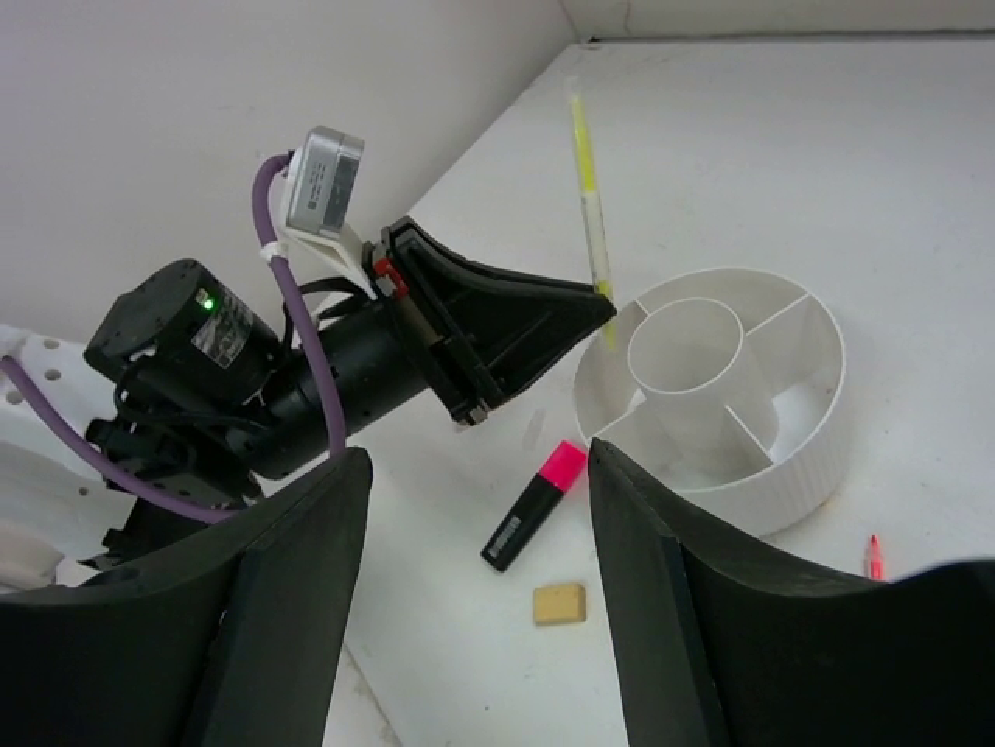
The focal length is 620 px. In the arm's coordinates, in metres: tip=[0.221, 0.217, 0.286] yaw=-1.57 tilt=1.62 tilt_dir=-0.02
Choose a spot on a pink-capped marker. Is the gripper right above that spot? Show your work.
Pink-capped marker: pixel (532, 501)
Going straight down, the gripper lands at: (736, 715)
Error right in the picture ≈ -0.103 m
Error up in the picture ≈ 0.148 m
Picture right, in the arm's axes = (cos(yaw), sin(yaw)) = (cos(-1.57), sin(-1.57)) = (0.001, -1.000)
Picture up, in the arm's axes = (-sin(yaw), cos(yaw)) = (1.000, 0.001)
Move = error right × picture right + error up × picture up = -0.103 × (0.001, -1.000) + 0.148 × (1.000, 0.001) = (0.148, 0.103) m
Target = tip + move = (0.221, 0.217) + (0.148, 0.103) = (0.369, 0.320) m
Distance to move = √(0.148² + 0.103²) = 0.180 m
Lined up (within 0.02 m)? 0.180 ≥ 0.02, so no
